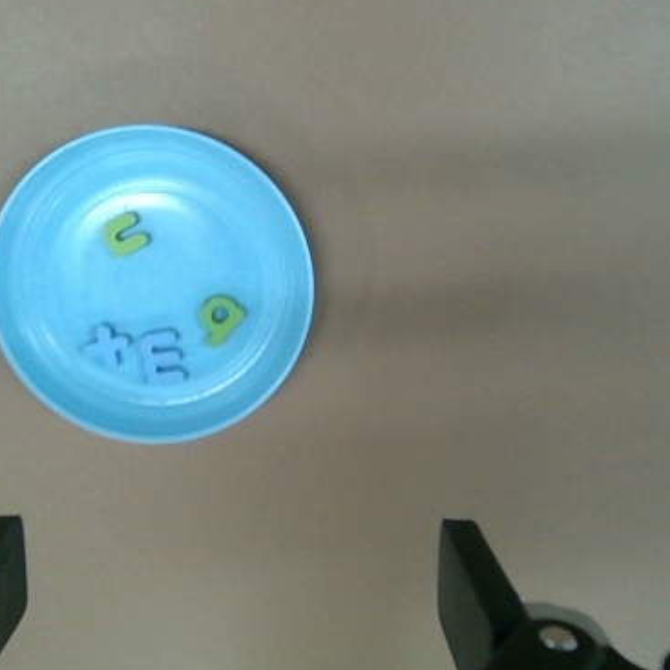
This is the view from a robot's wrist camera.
how far forward must the claw go to be level with the blue plate at (x=52, y=267)
Report lengths in inches. Just the number. -> 11.4
Sideways adjustment for the blue plate at (x=52, y=267)? Report lengths in inches. Just the number. Positive means right. -> -5.2
